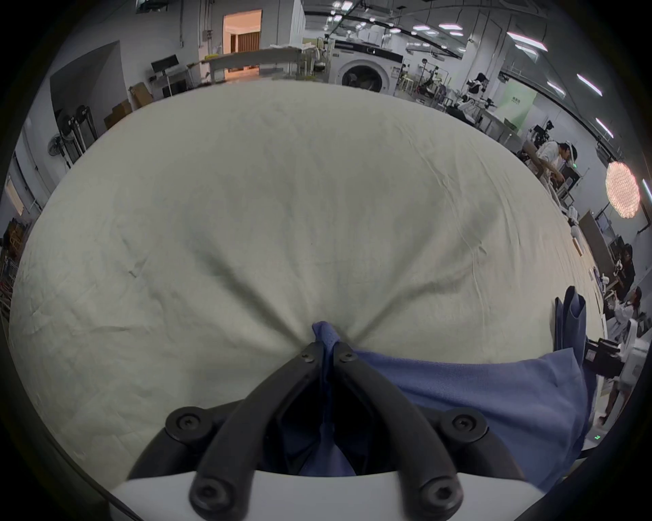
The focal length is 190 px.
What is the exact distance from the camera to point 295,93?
340mm

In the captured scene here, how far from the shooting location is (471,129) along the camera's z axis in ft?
1.638

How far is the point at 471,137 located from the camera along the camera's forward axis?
417 mm
